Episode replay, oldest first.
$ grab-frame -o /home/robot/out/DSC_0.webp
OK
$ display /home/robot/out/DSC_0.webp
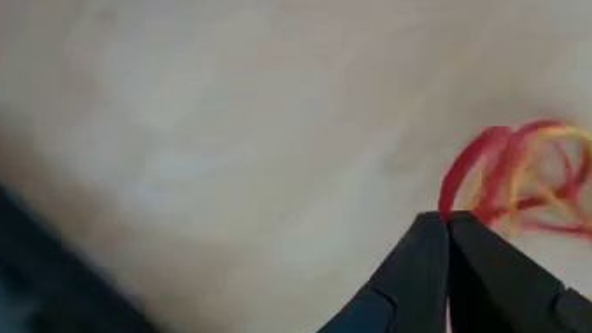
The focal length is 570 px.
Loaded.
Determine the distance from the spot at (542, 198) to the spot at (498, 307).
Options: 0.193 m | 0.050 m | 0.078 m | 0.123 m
0.123 m
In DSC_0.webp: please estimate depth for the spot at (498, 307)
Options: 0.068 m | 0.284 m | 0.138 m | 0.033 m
0.068 m
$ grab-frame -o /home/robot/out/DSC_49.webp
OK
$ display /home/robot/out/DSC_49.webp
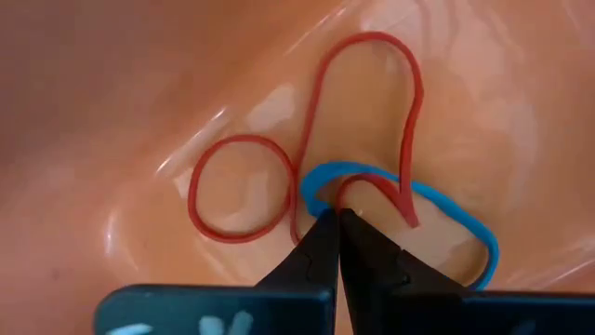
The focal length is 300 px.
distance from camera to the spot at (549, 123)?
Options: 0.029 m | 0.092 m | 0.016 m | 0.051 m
0.092 m
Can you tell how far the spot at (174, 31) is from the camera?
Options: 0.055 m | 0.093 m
0.093 m
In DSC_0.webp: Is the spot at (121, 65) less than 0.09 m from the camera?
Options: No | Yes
No
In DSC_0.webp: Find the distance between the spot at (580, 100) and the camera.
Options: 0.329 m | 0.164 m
0.164 m
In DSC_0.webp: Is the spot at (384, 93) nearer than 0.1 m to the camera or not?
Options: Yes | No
No
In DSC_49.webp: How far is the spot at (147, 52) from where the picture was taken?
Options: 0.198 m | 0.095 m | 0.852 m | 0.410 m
0.095 m
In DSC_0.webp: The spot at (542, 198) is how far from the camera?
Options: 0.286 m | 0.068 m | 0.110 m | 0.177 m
0.177 m
